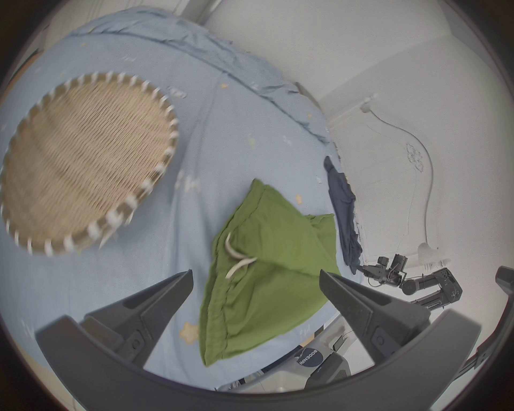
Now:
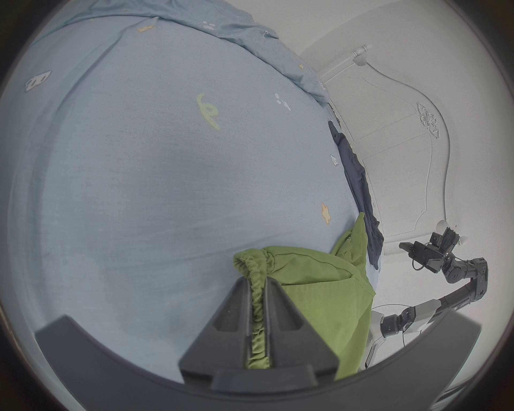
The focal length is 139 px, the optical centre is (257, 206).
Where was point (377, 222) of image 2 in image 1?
[356, 235]
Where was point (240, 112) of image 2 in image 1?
[264, 144]
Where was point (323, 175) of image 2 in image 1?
[304, 182]
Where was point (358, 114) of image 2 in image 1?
[357, 152]
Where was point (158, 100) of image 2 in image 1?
[236, 134]
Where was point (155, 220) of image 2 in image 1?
[235, 167]
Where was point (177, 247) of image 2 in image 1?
[239, 175]
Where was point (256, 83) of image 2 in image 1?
[274, 129]
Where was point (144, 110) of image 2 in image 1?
[233, 136]
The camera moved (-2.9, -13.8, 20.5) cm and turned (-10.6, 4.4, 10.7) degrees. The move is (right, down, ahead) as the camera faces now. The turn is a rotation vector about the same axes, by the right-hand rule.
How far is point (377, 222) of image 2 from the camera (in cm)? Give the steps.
Match in image 1: (356, 235)
Lens distortion: too large to triangulate
Estimated depth ~ 48.6 cm
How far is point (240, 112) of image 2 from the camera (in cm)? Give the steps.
Match in image 1: (264, 144)
Lens distortion: too large to triangulate
Estimated depth ~ 15.3 cm
